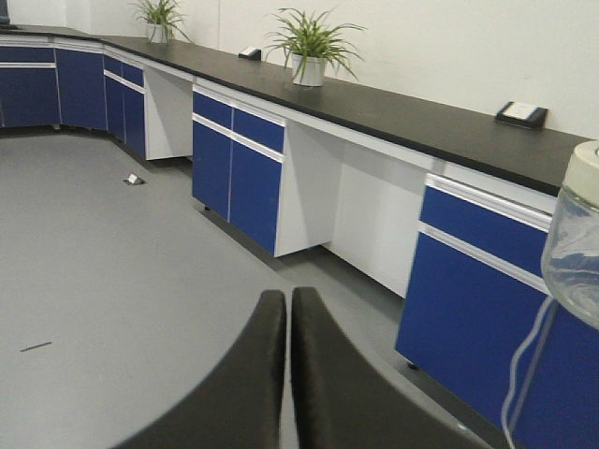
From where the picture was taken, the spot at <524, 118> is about 1.68 metres away.
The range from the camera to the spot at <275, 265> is 2.09 metres.
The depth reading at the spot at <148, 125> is 2.94 metres.
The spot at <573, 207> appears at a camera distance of 0.41 metres.
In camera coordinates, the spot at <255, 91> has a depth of 1.88 metres.
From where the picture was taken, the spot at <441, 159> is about 1.24 metres away.
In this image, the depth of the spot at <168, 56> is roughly 2.68 metres.
